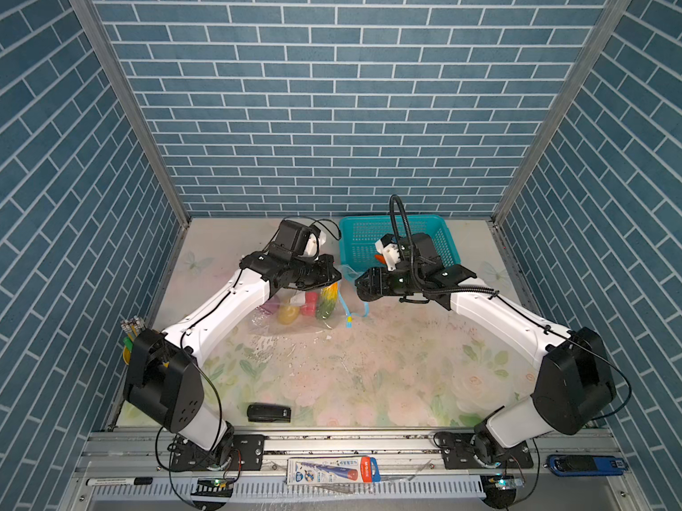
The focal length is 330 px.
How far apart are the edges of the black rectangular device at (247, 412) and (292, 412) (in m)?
0.104
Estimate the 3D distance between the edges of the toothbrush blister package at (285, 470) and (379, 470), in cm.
21.0
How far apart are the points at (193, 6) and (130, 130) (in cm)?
39.1
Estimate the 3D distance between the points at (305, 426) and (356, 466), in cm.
14.4
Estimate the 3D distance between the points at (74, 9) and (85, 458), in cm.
101.2
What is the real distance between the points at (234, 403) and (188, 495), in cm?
19.5
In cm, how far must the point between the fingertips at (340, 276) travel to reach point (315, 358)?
25.2
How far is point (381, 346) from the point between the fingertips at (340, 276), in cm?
26.1
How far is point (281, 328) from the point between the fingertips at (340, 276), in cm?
26.2
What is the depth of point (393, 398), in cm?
83.6
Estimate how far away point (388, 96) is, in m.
0.916
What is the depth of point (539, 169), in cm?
104.4
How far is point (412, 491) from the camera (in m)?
0.714
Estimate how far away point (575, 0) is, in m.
0.751
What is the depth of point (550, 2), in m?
0.752
